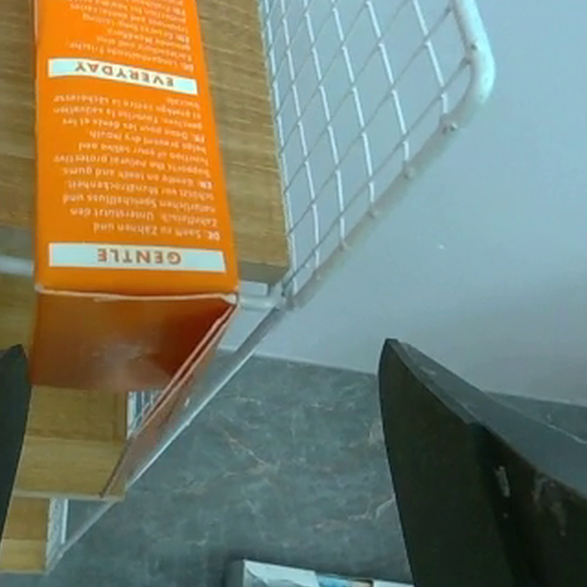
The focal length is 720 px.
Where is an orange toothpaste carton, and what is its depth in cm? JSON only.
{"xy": [137, 262], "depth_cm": 11.1}
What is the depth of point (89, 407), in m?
0.302
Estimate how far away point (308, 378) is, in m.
0.649
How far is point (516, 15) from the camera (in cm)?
33.7
